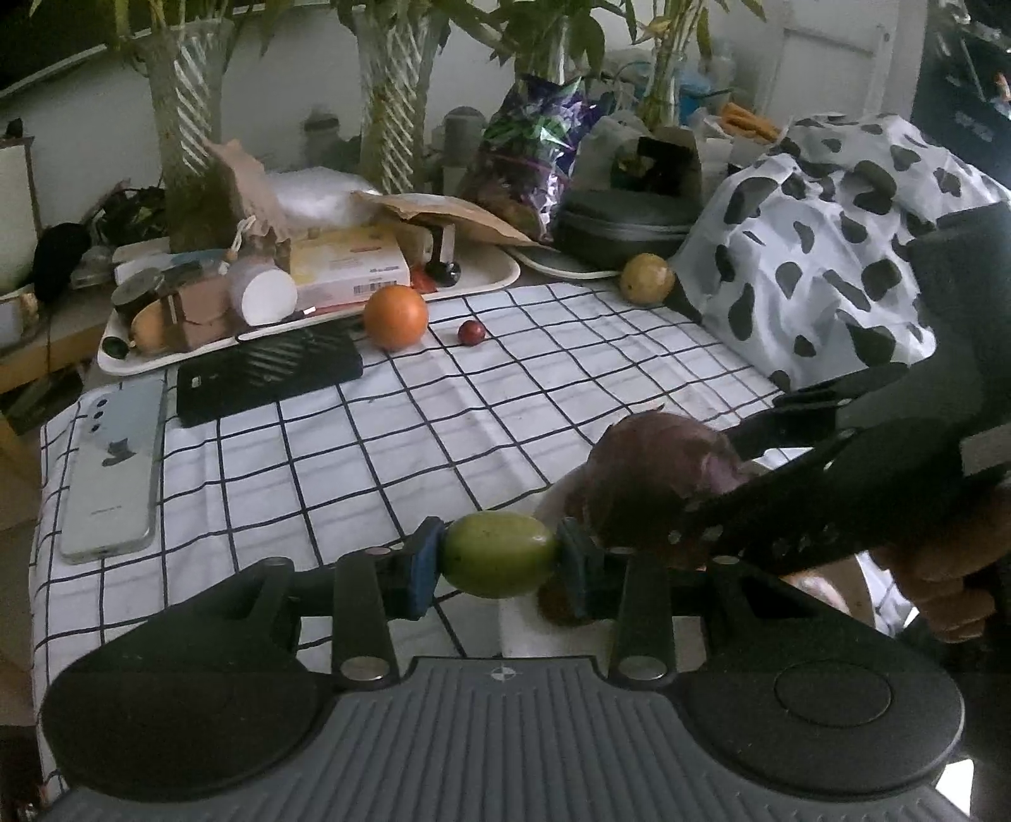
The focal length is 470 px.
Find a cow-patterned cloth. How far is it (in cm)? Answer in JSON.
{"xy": [795, 267], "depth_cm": 42.7}
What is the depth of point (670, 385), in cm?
37.4
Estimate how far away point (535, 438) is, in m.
0.312
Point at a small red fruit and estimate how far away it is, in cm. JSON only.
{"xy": [472, 332], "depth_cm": 38.0}
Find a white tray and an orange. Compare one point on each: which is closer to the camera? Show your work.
White tray: pixel (486, 267), depth ≈ 48.6 cm
Orange: pixel (395, 318), depth ≈ 34.3 cm
Depths: 34.3 < 48.6
Closer: orange
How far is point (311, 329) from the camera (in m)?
0.361
